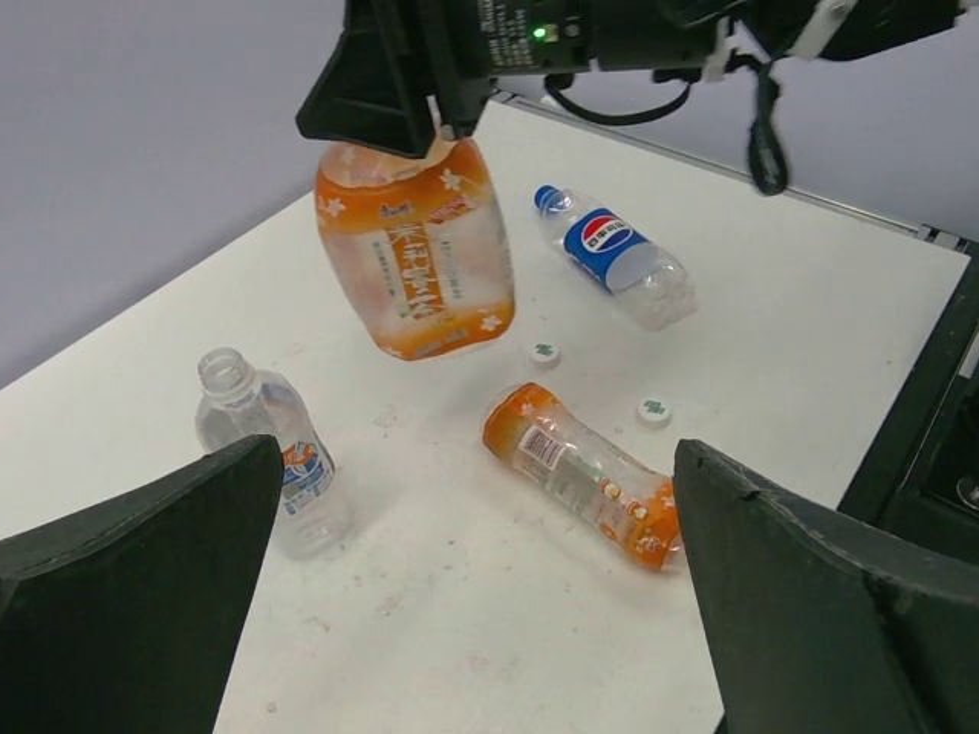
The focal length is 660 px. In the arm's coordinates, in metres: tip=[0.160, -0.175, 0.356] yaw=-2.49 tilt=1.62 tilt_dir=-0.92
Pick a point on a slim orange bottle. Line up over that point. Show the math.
Slim orange bottle: pixel (409, 214)
Going straight down, the gripper lands: below the image
Gap right in the image: about -0.051 m
Gap up in the image: about 0.218 m
Image right, in the arm's axes = (cos(yaw), sin(yaw)) = (cos(-2.49), sin(-2.49)) = (-0.795, -0.606)
Image up, in the arm's axes = (-sin(yaw), cos(yaw)) = (0.606, -0.795)
Move = gap right * image right + gap up * image up = -0.051 * (-0.795, -0.606) + 0.218 * (0.606, -0.795) = (0.173, -0.142) m
Goal = tip + move = (0.160, -0.175) + (0.173, -0.142) = (0.333, -0.317) m
Distance to move = sqrt(0.173^2 + (-0.142)^2) = 0.224 m
Already lined up (within 0.02 m)? 0.224 >= 0.02, so no
